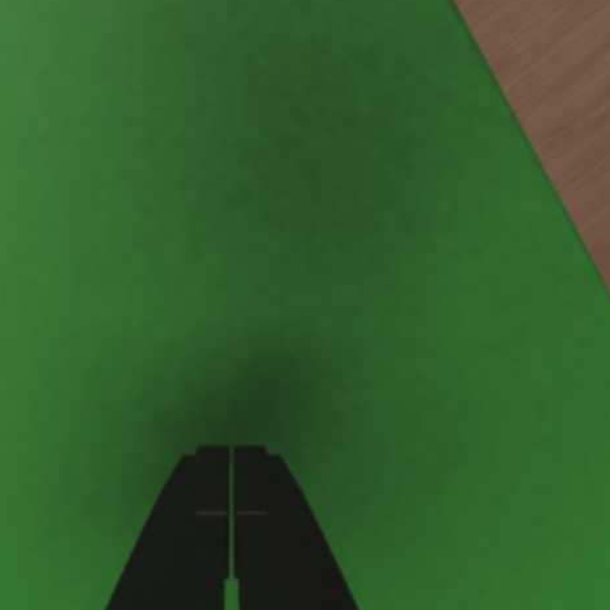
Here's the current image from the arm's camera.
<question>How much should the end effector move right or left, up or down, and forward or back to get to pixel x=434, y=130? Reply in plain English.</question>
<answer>Estimate: 4.8 cm to the right, 3.3 cm up and 7.8 cm forward.</answer>
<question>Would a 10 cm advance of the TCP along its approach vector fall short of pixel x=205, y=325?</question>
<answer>No</answer>
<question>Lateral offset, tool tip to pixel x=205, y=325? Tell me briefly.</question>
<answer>Roughly 0.6 cm to the left.</answer>
